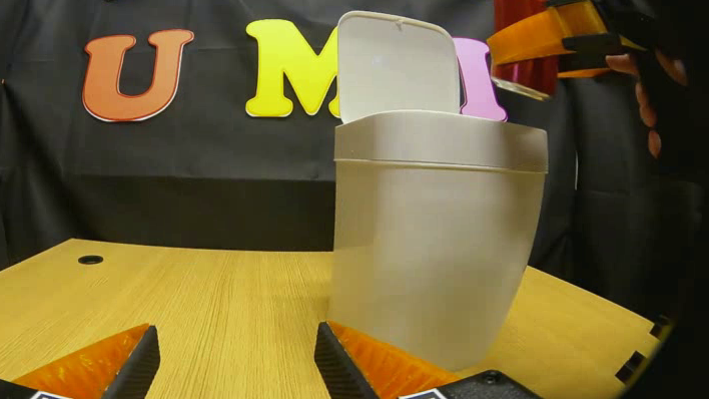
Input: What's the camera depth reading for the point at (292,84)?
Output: Roughly 69.1 cm from the viewpoint.
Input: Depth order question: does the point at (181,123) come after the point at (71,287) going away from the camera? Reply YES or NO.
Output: YES
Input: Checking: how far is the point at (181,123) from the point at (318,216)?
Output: ~39.1 cm
